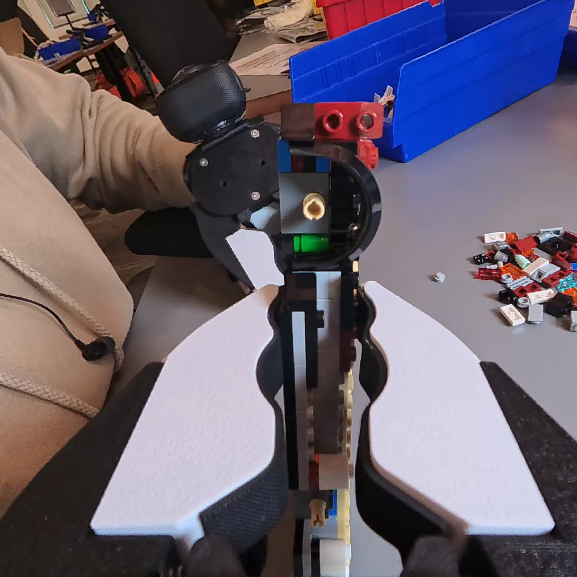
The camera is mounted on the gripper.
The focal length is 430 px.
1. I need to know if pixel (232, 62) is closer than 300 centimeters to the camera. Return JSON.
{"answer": true}
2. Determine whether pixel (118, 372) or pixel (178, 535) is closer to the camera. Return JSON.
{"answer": "pixel (178, 535)"}
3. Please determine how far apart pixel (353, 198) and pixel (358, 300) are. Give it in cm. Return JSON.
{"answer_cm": 2.9}
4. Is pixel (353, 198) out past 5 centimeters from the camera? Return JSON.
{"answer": true}
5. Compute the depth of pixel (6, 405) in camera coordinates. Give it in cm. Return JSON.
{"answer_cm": 23.8}
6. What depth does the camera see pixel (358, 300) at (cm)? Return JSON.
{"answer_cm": 12.0}
